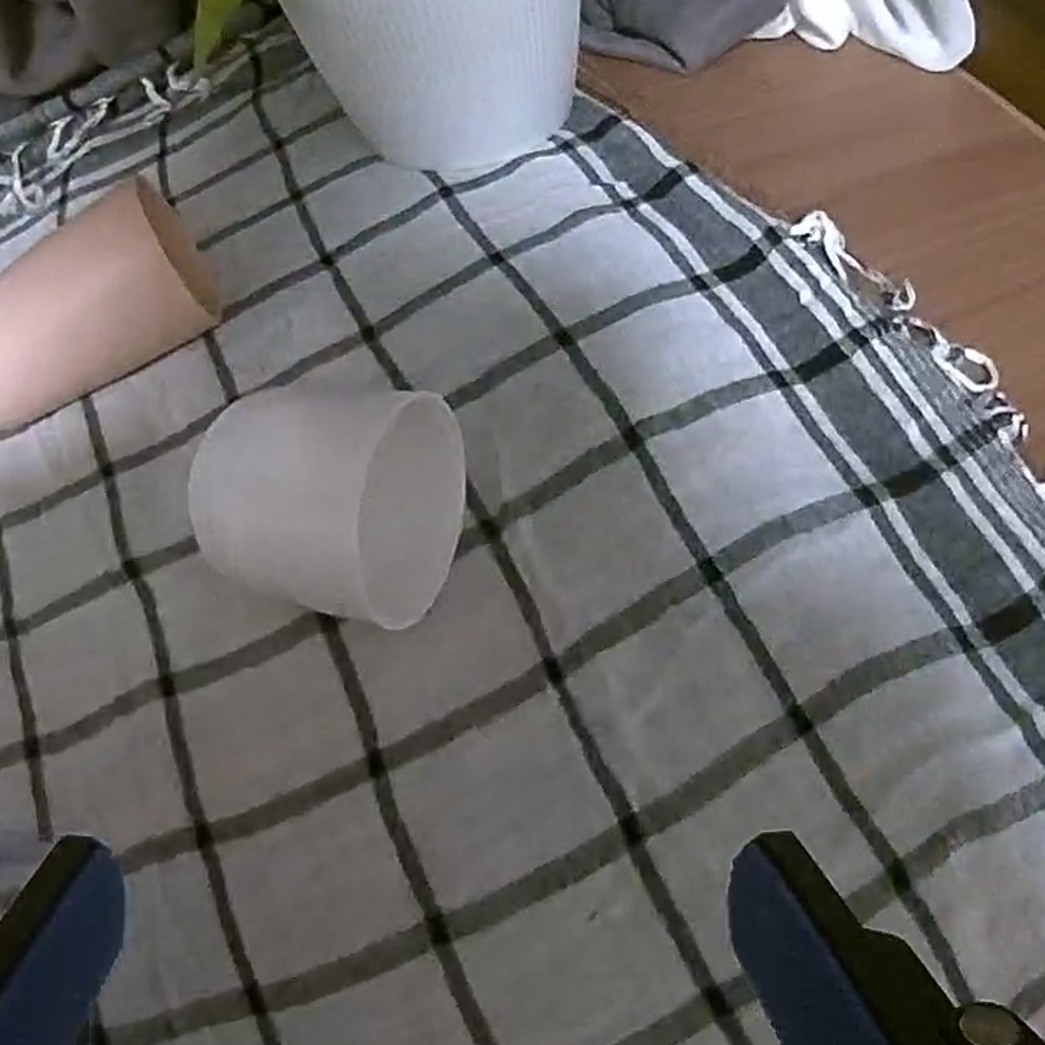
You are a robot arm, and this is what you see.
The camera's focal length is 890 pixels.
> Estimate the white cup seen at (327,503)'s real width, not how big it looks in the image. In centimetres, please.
8.3 centimetres
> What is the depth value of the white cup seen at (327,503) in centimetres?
22.9 centimetres
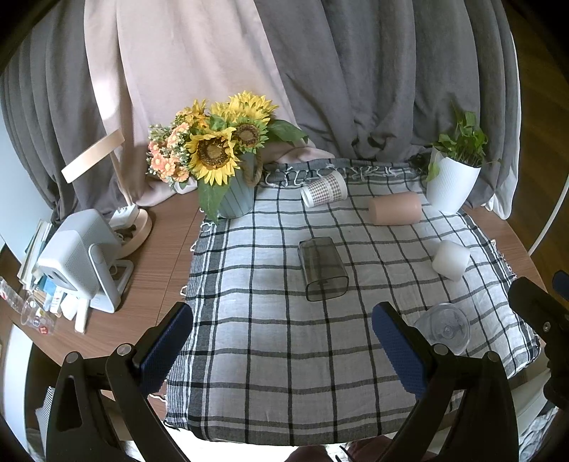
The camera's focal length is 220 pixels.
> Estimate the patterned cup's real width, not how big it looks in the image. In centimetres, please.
5.8 centimetres
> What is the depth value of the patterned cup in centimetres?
46.9 centimetres
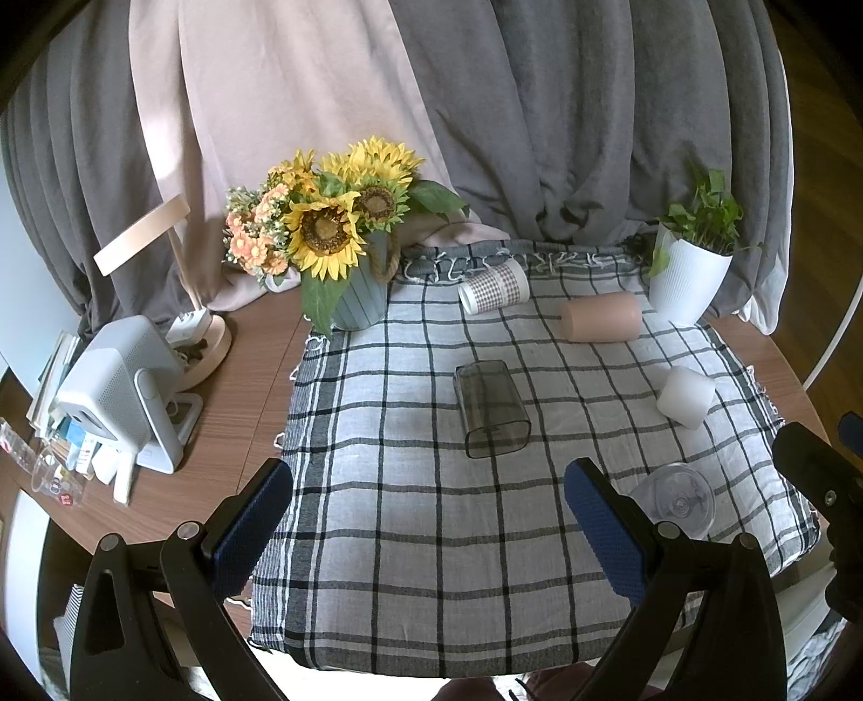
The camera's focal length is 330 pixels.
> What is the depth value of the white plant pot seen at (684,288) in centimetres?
39.6 centimetres
